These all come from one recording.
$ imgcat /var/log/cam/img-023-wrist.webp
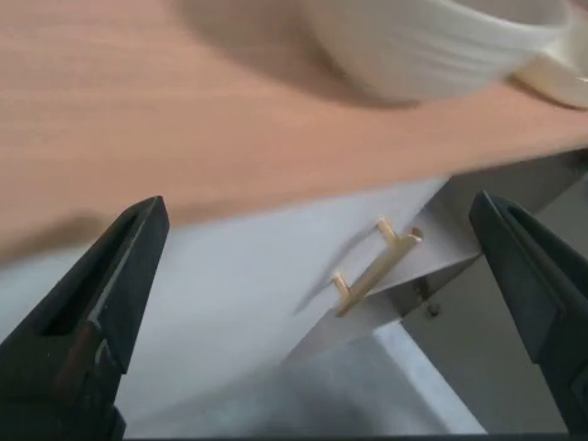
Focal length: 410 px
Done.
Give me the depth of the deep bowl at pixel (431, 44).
Around 17.8 centimetres.
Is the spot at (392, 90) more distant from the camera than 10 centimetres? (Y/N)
Y.
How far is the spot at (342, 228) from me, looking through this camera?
The depth is 29.9 centimetres.
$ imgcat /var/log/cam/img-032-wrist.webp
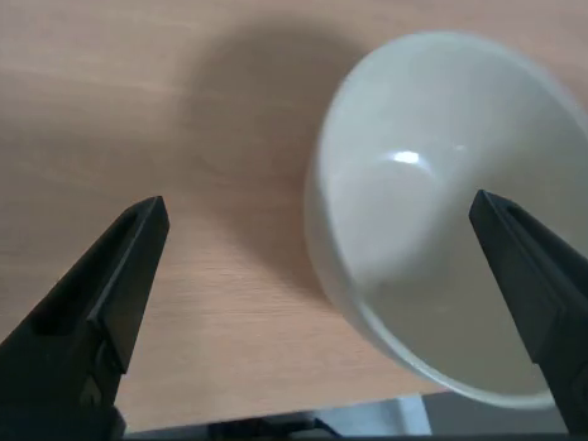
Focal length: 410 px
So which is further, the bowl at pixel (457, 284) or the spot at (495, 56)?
The bowl at pixel (457, 284), it's more distant.
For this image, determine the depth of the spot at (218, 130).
Its depth is about 17.8 centimetres.
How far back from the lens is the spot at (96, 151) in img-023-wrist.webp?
Around 13.9 centimetres.
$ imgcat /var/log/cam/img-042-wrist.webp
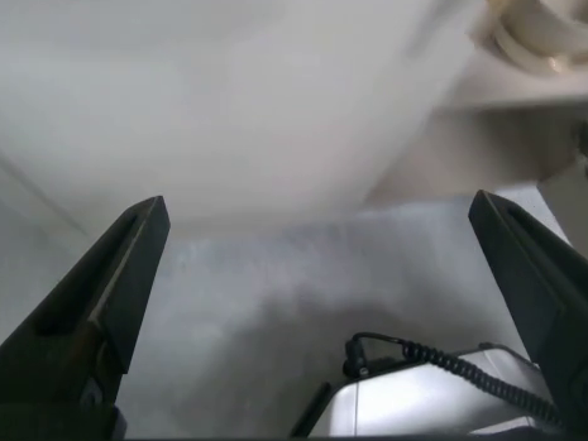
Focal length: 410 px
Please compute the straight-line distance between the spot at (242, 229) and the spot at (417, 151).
~33.1 centimetres
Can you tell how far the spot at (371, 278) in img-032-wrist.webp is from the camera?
18.2 centimetres.
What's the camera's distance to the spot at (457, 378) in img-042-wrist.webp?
Approximately 50.0 centimetres.
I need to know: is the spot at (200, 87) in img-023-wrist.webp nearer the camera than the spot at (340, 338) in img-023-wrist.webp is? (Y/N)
Y.
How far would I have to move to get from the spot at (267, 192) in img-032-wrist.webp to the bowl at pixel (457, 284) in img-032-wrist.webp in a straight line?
I'd say 9.6 centimetres.
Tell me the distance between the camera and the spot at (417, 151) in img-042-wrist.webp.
Approximately 71.6 centimetres.
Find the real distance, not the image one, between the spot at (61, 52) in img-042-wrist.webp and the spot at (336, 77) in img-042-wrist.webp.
About 18.7 centimetres apart.
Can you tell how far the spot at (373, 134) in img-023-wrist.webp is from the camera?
20.2 centimetres.
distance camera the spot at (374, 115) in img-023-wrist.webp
Looks like 21.1 centimetres.
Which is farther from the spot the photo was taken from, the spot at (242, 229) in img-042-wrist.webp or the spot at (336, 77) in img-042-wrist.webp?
It's the spot at (242, 229) in img-042-wrist.webp.
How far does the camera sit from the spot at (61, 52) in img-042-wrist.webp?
I'd estimate 24.1 centimetres.
